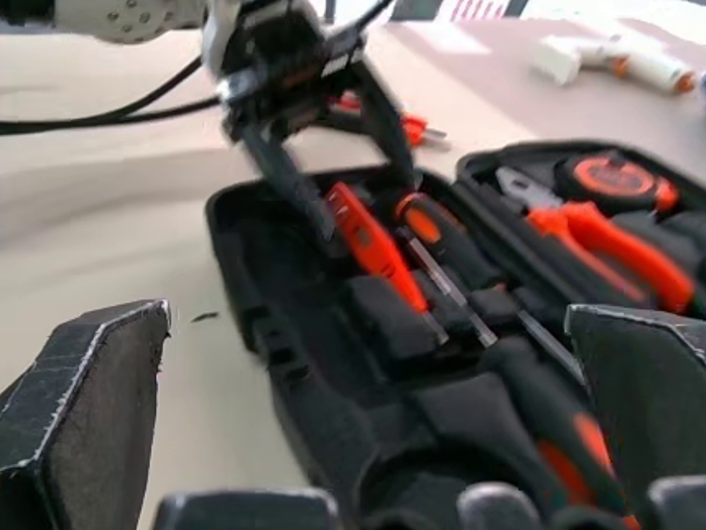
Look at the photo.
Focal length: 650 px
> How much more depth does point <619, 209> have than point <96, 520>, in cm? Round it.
32 cm.
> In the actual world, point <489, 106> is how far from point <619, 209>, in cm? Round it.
22 cm.
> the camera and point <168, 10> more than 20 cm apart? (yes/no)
Yes.
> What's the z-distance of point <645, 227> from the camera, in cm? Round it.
36 cm.
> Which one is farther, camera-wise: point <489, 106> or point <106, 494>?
Point <489, 106>.
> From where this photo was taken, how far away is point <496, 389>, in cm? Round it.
25 cm.
